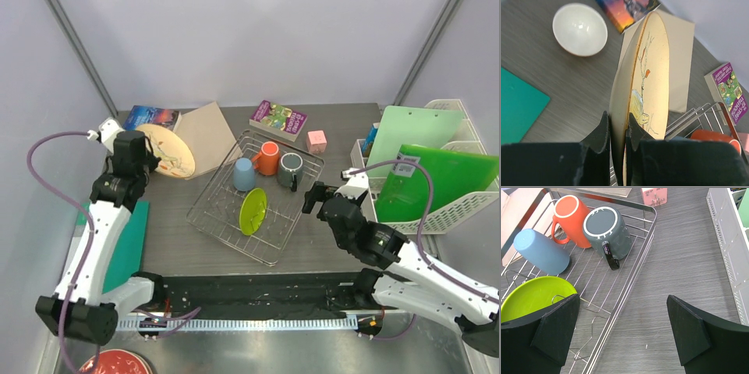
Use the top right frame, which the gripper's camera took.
Looking at this photo, would you say the small white bowl at [579, 29] is nearer to the camera than the beige plate at [650, 70]? no
Is distance camera to the spot at pixel [599, 37] smaller than 0.3 meters? no
Estimate the camera's range to the spot at pixel [503, 103]. [m] No need to be exact. 0.31
quick q: the spot at pixel [691, 124] under 0.2 meters from the cam? no
